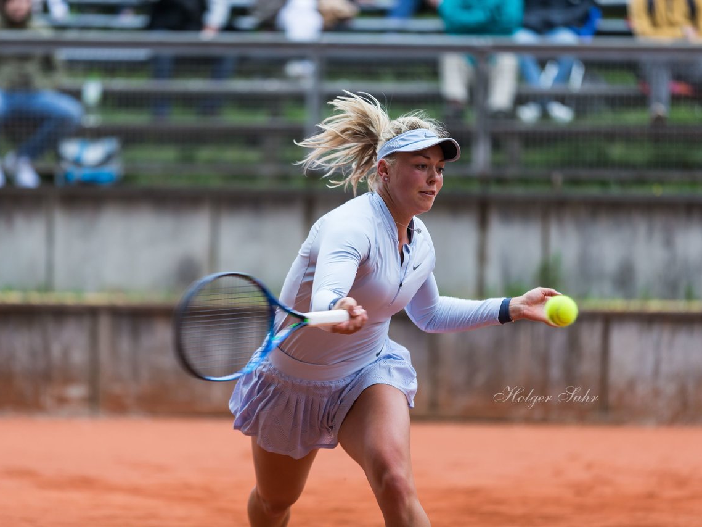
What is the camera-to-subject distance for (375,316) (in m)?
7.72

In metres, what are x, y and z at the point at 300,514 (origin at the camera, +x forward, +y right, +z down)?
(10.97, -0.28, 1.39)

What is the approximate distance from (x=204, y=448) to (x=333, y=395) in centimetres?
681

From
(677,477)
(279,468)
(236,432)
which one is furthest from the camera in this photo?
(236,432)

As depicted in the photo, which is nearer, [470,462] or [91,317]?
[470,462]

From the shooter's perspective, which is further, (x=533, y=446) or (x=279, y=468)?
(x=533, y=446)

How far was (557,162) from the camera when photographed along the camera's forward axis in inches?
708

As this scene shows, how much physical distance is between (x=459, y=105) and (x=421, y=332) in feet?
7.38

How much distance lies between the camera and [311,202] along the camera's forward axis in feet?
58.6

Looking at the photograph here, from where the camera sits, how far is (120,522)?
34.1 feet

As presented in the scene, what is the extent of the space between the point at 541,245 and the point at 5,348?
482cm

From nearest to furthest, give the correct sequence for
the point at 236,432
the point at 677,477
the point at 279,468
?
the point at 279,468, the point at 677,477, the point at 236,432

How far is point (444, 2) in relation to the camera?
18642 mm

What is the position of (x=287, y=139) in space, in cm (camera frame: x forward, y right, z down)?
(1805, -58, -113)

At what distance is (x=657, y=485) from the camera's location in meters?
12.5

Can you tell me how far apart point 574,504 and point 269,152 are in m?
7.35

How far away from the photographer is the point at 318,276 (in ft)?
22.7

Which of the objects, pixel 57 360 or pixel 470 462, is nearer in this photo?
pixel 470 462

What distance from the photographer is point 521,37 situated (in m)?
19.1

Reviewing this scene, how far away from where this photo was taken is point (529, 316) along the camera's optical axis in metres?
7.73

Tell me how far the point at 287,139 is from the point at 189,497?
266 inches

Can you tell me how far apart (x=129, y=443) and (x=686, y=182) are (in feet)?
19.7

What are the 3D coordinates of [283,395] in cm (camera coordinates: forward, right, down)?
(806, -27, 53)
